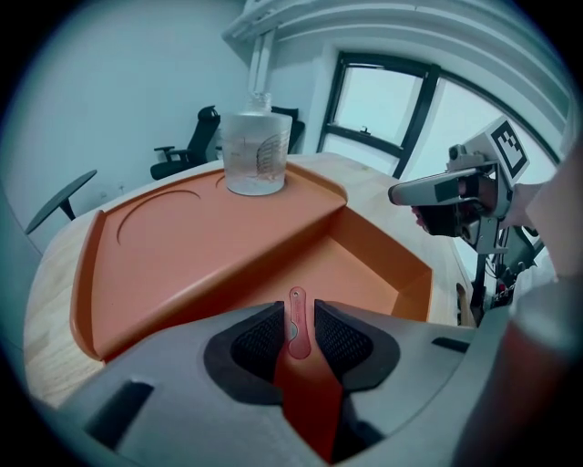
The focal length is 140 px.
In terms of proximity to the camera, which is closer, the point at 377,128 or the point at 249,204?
the point at 249,204

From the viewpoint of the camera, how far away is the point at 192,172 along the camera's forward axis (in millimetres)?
316

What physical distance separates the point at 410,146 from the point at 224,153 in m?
1.438

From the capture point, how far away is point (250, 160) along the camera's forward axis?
0.346ft

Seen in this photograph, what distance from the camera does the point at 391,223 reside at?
0.280 m

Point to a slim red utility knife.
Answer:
(299, 321)

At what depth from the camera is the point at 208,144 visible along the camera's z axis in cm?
113.2

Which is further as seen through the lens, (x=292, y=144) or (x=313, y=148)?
(x=313, y=148)

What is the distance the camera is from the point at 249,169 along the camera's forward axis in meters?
0.111

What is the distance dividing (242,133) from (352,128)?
1618 millimetres

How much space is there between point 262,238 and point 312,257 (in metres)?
0.086

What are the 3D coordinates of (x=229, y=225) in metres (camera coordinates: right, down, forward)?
(-0.048, -0.006, 0.095)

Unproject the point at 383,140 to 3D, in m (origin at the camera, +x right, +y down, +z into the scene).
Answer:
(0.828, -0.868, 1.016)

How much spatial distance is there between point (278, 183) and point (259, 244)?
7.5 centimetres

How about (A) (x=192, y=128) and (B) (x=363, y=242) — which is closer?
(B) (x=363, y=242)

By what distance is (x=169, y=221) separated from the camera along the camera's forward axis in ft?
0.284

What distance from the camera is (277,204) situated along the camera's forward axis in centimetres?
12.2

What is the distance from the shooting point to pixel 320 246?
174mm
